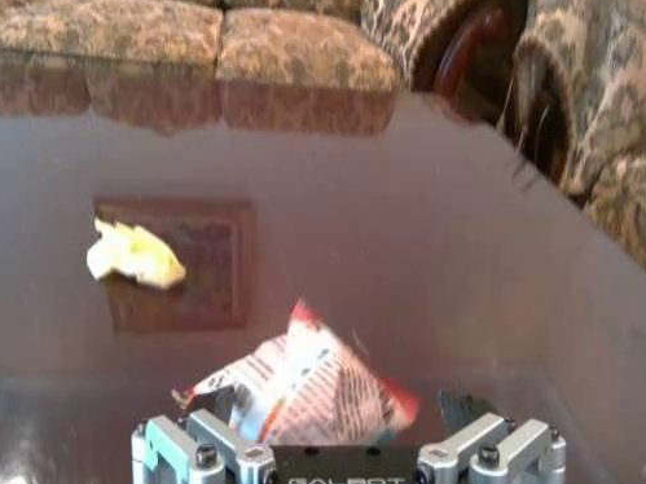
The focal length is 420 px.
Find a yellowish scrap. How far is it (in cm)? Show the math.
Position in the image: (135, 256)
Endpoints: (89, 247), (183, 265)
Size in the image = √((183 − 89)² + (265 − 247)²) = 96 px
True size ≈ 8.1 cm
Distance = focal length × true size / size in the image = 420 × 8.1 / 96 = 35.4 cm
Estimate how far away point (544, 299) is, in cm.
39.2
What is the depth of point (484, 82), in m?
1.23
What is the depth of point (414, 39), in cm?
114.9
